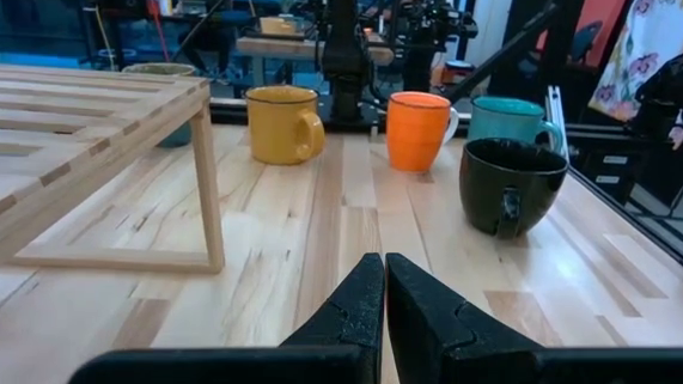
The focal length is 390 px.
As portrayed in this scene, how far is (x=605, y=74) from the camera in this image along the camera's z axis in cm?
343.0

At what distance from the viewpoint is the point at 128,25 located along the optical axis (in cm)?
433.6

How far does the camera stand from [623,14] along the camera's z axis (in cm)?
324.9

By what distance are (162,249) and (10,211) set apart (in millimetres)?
284

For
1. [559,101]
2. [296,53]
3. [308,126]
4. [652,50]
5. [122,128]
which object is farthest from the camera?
[652,50]

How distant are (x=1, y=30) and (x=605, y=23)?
19.965ft

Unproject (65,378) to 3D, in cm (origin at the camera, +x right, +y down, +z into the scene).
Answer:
(-18.6, 12.6, 25.8)

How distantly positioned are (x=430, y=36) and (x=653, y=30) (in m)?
2.053

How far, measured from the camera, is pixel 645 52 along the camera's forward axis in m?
3.054

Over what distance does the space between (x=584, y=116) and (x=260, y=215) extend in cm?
399.7

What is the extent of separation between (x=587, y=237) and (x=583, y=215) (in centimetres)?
5.6

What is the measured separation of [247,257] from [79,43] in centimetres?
527.9

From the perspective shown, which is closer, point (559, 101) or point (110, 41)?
point (559, 101)

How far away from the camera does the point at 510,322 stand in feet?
1.066

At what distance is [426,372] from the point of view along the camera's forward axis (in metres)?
0.067

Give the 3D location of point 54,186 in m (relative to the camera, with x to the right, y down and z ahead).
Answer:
(-0.102, -0.002, 0.138)

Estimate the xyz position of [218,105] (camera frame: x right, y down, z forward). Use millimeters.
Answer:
(-263, -183, 834)

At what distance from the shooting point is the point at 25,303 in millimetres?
313

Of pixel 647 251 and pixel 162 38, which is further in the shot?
pixel 162 38

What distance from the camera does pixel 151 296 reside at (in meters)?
0.331

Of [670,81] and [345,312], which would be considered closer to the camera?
[345,312]

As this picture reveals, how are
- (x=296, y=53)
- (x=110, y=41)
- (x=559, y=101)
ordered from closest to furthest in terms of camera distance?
(x=559, y=101) → (x=296, y=53) → (x=110, y=41)

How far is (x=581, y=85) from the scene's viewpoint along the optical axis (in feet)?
11.486
